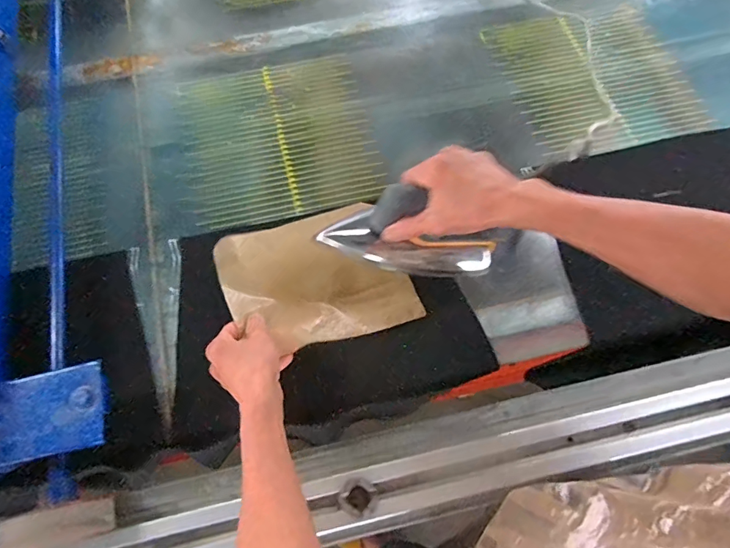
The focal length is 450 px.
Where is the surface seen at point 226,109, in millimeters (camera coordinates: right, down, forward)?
(-220, -261, 695)

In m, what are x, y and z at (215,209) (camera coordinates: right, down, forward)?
(-0.214, -0.092, 0.623)

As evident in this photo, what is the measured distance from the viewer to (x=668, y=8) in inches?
32.83

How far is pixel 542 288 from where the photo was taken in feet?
2.01

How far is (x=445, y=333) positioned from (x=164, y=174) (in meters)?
0.46

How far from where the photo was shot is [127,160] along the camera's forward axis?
25.44 inches

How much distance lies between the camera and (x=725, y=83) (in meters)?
0.77

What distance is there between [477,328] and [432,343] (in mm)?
59

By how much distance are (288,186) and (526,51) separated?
1.526 feet

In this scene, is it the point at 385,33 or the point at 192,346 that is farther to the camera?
the point at 385,33

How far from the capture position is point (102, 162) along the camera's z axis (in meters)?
0.64

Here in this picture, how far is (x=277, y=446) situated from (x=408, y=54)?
0.65 meters

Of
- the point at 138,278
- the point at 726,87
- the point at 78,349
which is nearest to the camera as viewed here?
the point at 78,349

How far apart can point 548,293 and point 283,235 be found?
14.04 inches

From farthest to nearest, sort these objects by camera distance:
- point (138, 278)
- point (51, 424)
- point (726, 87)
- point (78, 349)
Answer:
1. point (726, 87)
2. point (138, 278)
3. point (78, 349)
4. point (51, 424)

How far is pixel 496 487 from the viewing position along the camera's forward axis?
19.71 inches

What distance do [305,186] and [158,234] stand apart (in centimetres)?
21.6

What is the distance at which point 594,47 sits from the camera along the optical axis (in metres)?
0.78

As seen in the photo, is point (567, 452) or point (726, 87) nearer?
point (567, 452)

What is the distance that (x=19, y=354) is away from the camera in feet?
1.62

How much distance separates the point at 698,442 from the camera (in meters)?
0.54

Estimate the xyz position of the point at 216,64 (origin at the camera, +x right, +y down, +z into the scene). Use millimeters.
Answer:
(-248, -348, 727)

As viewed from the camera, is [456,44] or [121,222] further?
[456,44]
